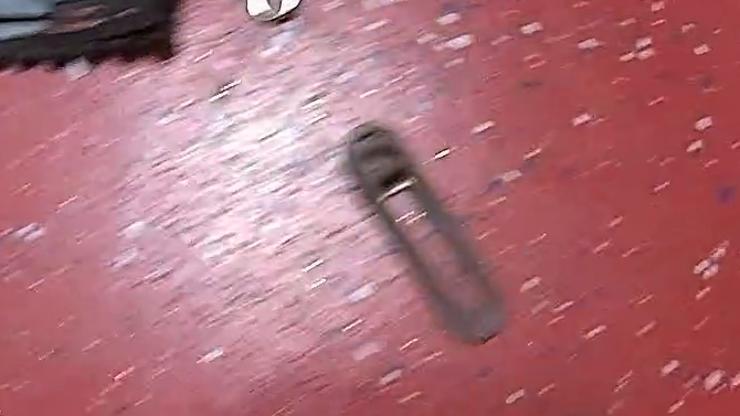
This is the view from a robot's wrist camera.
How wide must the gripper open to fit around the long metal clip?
Maybe 1.8 cm.
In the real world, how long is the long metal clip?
6.2 cm or so.
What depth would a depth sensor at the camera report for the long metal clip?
Somewhere near 16.2 cm.
